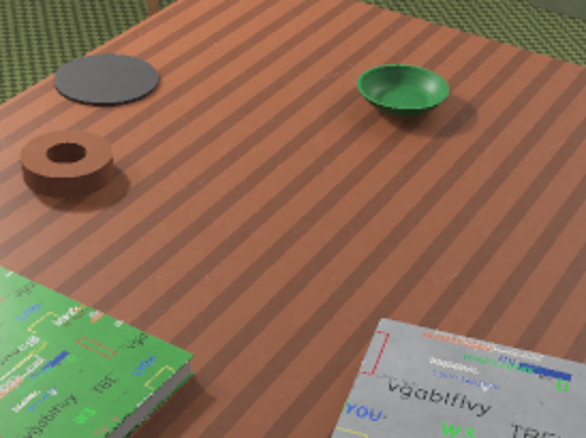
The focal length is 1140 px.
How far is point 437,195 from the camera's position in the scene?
0.928 meters

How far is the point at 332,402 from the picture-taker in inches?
28.63

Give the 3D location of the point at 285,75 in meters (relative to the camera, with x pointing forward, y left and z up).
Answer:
(1.085, 0.007, 0.134)

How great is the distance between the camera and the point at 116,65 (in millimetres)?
1082

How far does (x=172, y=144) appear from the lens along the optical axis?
0.979 meters

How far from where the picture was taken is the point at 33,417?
686 mm

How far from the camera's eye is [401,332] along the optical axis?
751mm

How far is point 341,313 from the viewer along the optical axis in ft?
2.630

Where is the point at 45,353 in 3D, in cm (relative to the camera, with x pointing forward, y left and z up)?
(73.4, 15.8, -8.6)

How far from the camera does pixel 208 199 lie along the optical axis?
2.993 ft

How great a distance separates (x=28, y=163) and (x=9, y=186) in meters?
0.026
